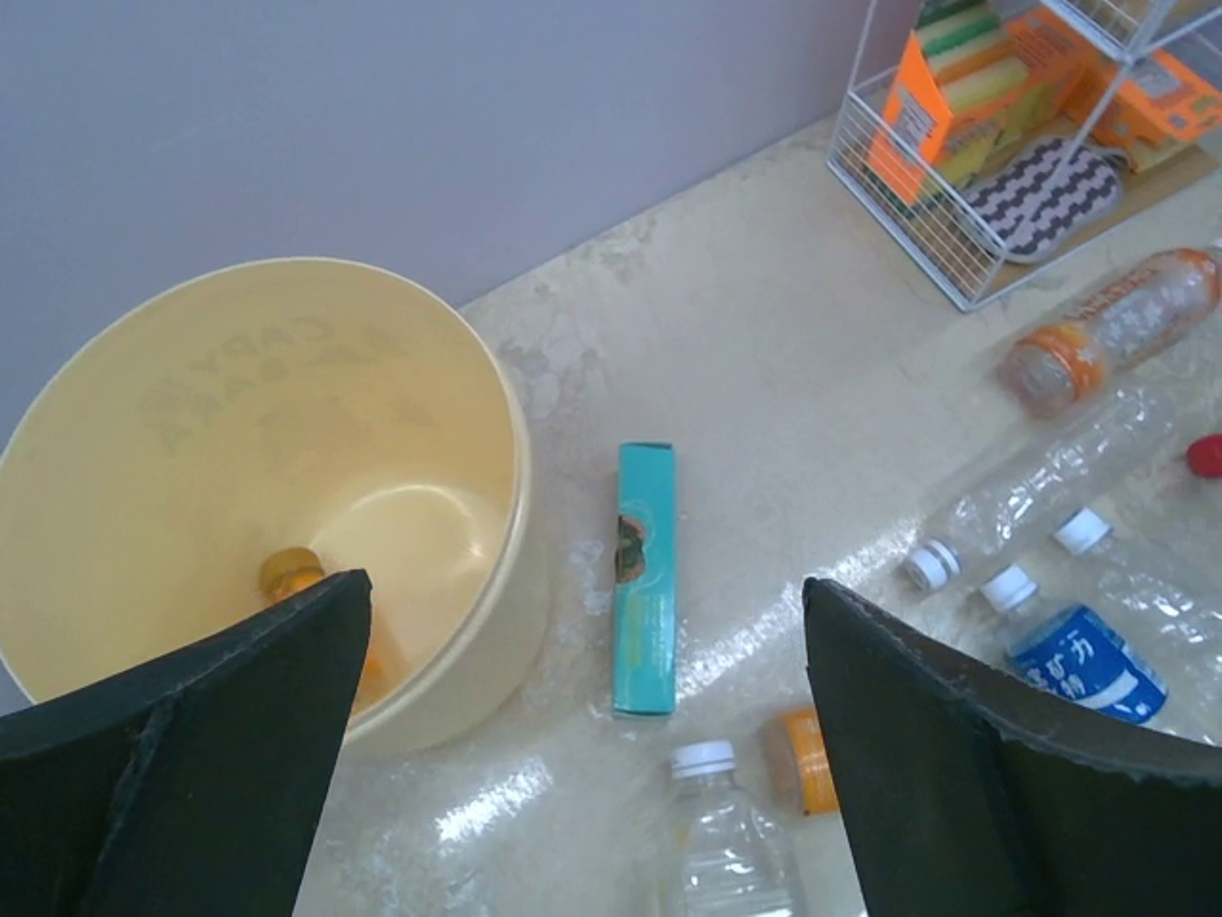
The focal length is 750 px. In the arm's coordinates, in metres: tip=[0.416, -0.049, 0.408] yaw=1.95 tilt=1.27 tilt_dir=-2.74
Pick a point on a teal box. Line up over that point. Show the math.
Teal box: at (646, 629)
Where the gripper would land: (639, 741)
Offset right in the picture ≈ 0.007 m
Offset up in the picture ≈ 0.065 m
Picture right, in the arm's axes = (cos(yaw), sin(yaw)) = (cos(1.95), sin(1.95)) = (-0.370, 0.929)
Picture up, in the arm's axes = (-sin(yaw), cos(yaw)) = (-0.929, -0.370)
Move = offset right × picture right + offset up × picture up = 0.007 × (-0.370, 0.929) + 0.065 × (-0.929, -0.370) = (-0.063, -0.018) m
Target = tip + move = (0.416, -0.049) + (-0.063, -0.018) = (0.353, -0.067) m
Distance to move = √((-0.063)² + (-0.018)²) = 0.066 m
Lined up to begin with (within 0.02 m)? 0.066 ≥ 0.02, so no
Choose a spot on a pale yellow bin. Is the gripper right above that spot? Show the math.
Pale yellow bin: at (273, 405)
Where the gripper would land: (639, 741)
Offset right in the picture ≈ -0.218 m
Offset up in the picture ≈ 0.182 m
Picture right, in the arm's axes = (cos(yaw), sin(yaw)) = (cos(1.95), sin(1.95)) = (-0.370, 0.929)
Picture up, in the arm's axes = (-sin(yaw), cos(yaw)) = (-0.929, -0.370)
Move = offset right × picture right + offset up × picture up = -0.218 × (-0.370, 0.929) + 0.182 × (-0.929, -0.370) = (-0.088, -0.270) m
Target = tip + move = (0.416, -0.049) + (-0.088, -0.270) = (0.328, -0.319) m
Distance to move = √((-0.088)² + (-0.270)²) = 0.284 m
Lined up (within 0.02 m)? 0.284 ≥ 0.02, so no
